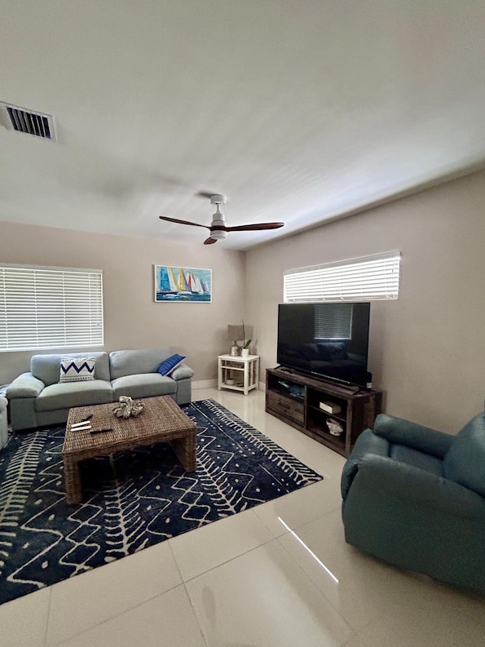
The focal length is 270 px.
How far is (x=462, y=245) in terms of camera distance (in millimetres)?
2297

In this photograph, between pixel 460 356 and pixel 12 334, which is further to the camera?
pixel 12 334

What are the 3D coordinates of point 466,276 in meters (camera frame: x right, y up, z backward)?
(1.87, 0.39, -2.27)

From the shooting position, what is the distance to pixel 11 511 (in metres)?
1.87

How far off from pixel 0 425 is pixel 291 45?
3587 millimetres

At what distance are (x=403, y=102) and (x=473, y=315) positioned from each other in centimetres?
170

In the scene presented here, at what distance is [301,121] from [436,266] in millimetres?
1765

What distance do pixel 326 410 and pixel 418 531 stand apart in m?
1.49

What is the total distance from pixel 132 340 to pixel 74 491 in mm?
2701

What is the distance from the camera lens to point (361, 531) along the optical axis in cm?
150

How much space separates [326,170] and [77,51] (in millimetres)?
1735

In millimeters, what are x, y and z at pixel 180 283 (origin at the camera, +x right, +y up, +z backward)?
(-1068, 679, -4665)

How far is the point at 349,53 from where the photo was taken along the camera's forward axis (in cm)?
122

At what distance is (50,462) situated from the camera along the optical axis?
247cm

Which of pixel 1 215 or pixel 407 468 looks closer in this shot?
pixel 407 468

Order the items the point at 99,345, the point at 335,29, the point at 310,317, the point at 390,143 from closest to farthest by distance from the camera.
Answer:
the point at 335,29
the point at 390,143
the point at 310,317
the point at 99,345

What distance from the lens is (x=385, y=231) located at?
2.88 m

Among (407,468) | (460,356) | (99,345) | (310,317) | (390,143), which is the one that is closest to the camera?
(407,468)

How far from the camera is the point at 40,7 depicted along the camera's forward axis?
104 cm

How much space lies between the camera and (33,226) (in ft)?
12.2

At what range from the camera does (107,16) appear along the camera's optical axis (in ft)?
3.54

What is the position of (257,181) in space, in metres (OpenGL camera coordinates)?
(0.14, 1.25, -2.42)

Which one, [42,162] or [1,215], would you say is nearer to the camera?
[42,162]
